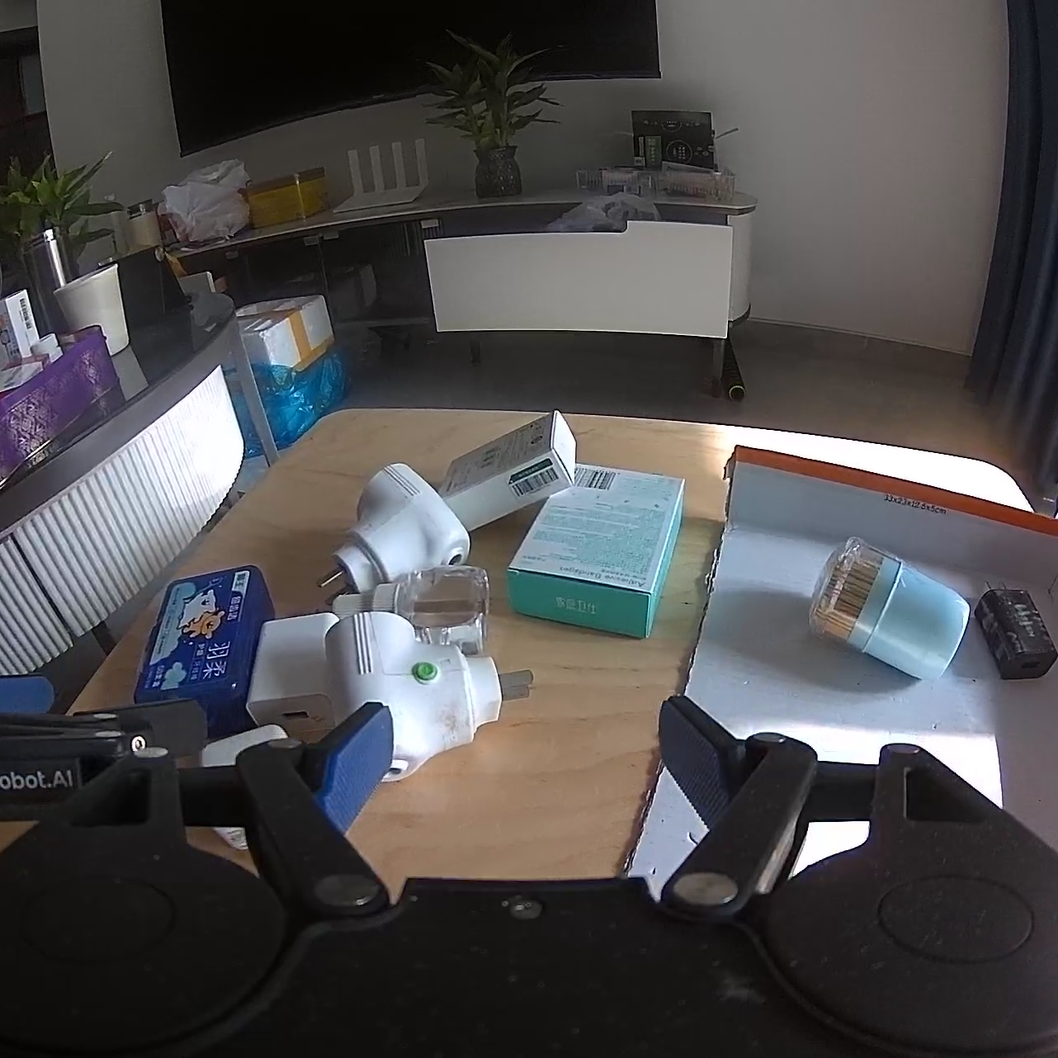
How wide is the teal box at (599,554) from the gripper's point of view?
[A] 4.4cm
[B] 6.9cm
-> [B] 6.9cm
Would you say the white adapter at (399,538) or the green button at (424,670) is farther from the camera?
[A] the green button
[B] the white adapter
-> [B] the white adapter
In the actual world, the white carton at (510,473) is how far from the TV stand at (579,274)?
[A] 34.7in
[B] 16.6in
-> [A] 34.7in
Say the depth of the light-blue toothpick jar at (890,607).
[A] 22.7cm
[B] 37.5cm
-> [A] 22.7cm
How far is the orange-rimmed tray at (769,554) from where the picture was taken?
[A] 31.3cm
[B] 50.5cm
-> [A] 31.3cm
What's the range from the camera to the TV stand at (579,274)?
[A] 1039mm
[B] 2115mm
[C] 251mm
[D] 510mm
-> [A] 1039mm
